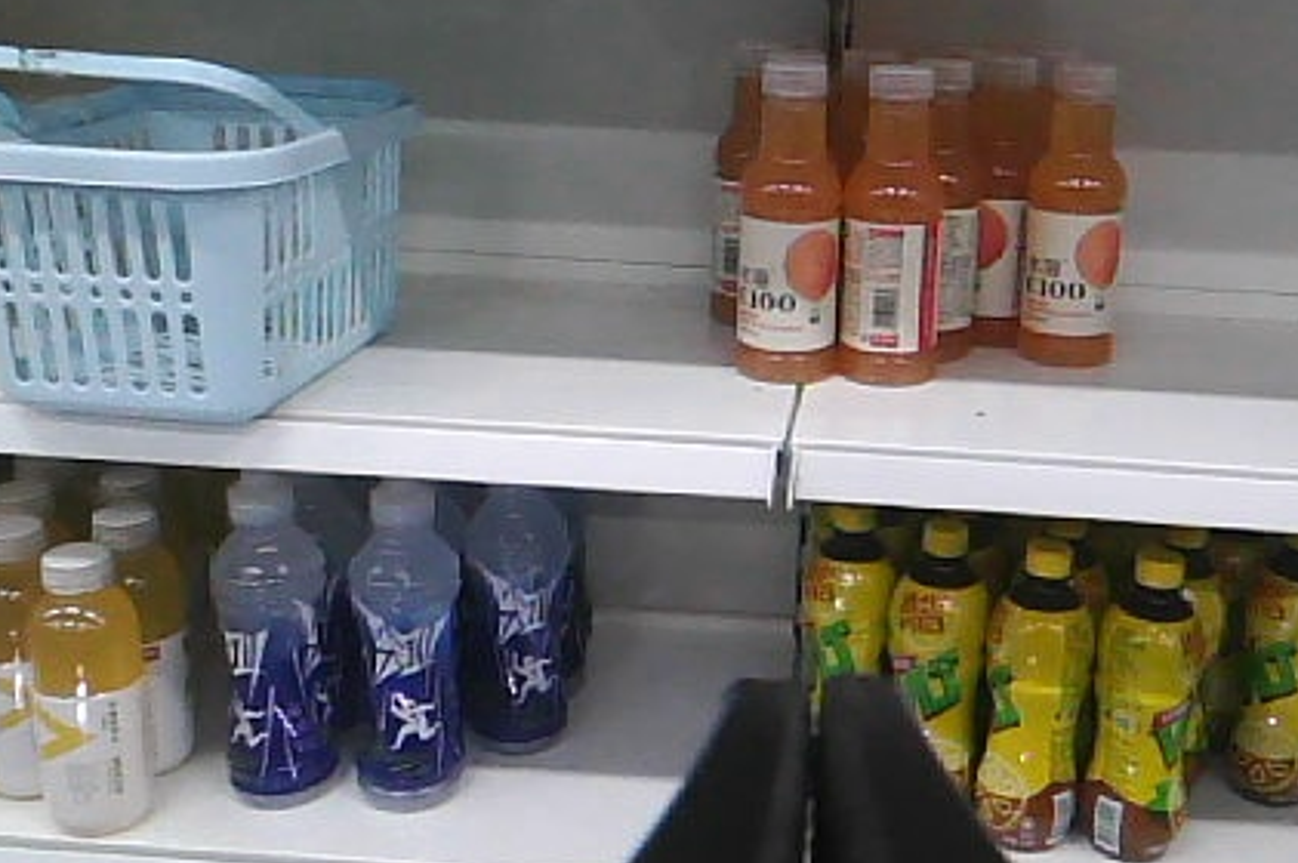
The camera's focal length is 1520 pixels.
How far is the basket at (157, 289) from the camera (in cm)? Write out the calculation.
Physical size ~ 19.9 cm
Opposite edges: (147, 418), (176, 58)
Size in pixels = sqrt((176 - 147)**2 + (418 - 58)**2) = 361 px
Distance = focal length * physical size / size in pixels = 1520 * 19.9 / 361 = 83.8 cm
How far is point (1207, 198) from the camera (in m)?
1.16
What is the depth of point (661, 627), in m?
1.29
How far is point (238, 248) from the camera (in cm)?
81.6
